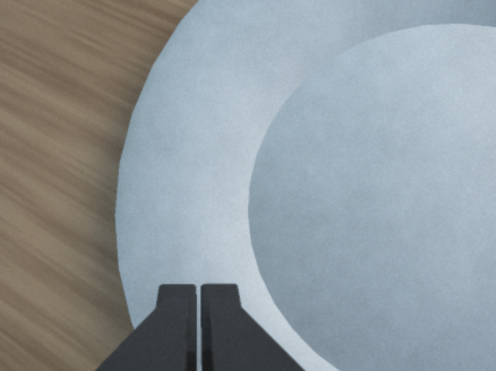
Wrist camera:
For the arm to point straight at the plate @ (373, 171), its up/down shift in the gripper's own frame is 1.7 cm up.
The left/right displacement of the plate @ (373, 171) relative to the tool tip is 6.1 cm to the right.
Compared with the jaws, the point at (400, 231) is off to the right.
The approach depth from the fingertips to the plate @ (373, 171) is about 5.5 cm.
